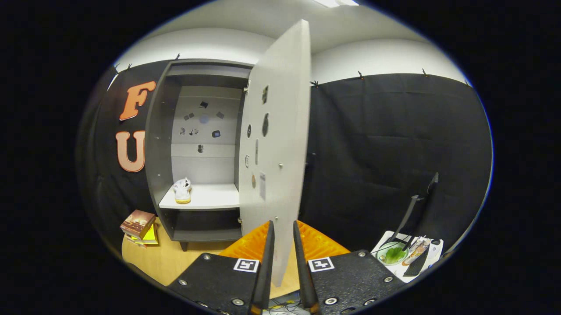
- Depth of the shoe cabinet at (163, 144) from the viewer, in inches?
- 17.8 in
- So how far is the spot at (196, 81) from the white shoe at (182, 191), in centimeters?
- 57.6 cm
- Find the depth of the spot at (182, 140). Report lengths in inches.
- 23.7 in
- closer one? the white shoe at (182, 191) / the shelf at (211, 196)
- the white shoe
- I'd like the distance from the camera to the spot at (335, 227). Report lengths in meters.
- 1.090 m
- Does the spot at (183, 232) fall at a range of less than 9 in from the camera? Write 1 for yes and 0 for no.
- 0
